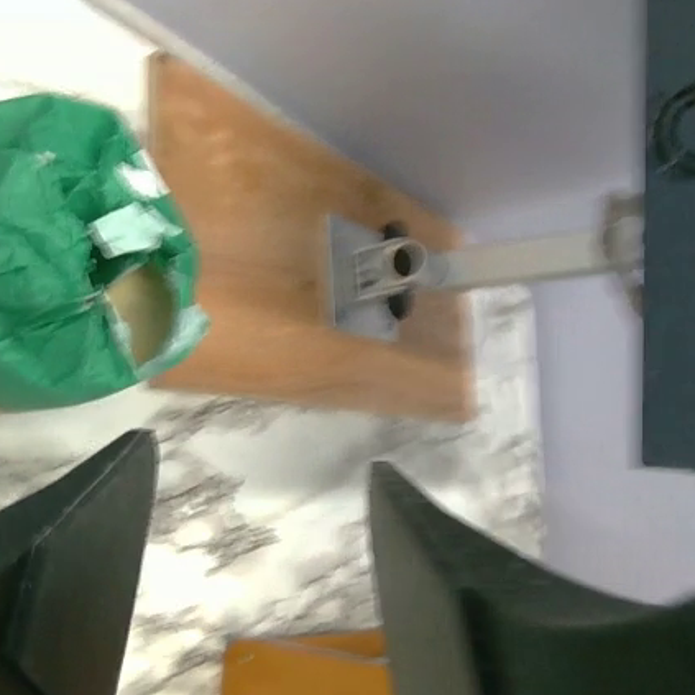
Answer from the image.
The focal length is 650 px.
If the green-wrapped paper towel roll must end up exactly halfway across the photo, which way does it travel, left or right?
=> right
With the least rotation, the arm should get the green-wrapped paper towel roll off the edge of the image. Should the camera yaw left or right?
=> right
